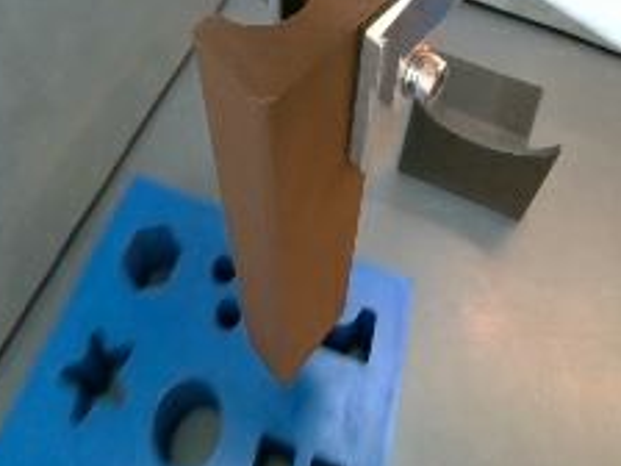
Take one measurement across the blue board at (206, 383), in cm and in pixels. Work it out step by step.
Physical span ≈ 22.9 cm
Endpoints: (40, 359), (394, 410)
Apparent span = √((394 − 40)² + (410 − 359)²) = 358 px
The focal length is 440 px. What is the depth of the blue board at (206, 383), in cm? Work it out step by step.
Distance = focal length × physical span / apparent span = 440 × 22.9 / 358 = 28.1 cm
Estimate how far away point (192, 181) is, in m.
0.408
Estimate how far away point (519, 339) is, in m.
0.348
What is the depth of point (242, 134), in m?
0.123
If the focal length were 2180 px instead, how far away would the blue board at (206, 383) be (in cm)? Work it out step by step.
Distance = focal length × physical span / apparent span = 2180 × 22.9 / 358 = 139.4 cm
